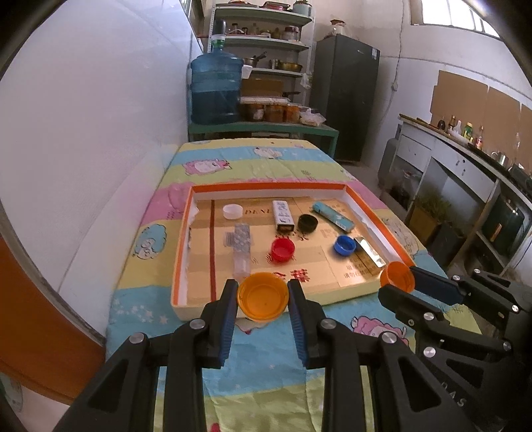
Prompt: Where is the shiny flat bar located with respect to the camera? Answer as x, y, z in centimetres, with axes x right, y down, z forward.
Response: (14.6, 2.9, 25.3)

